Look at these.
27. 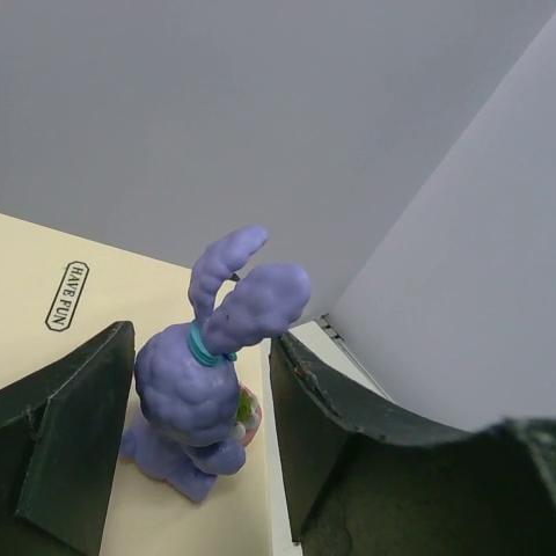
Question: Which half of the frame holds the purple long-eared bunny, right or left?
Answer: left

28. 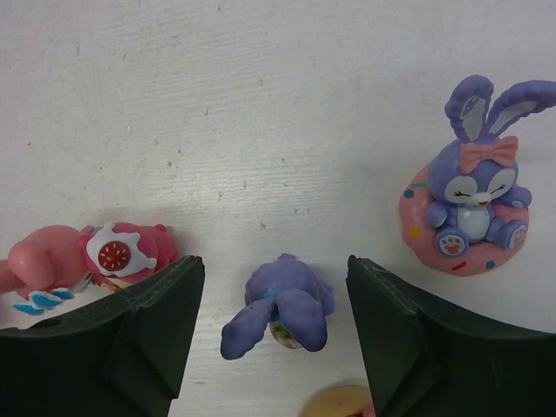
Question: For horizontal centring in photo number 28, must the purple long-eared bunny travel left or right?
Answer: left

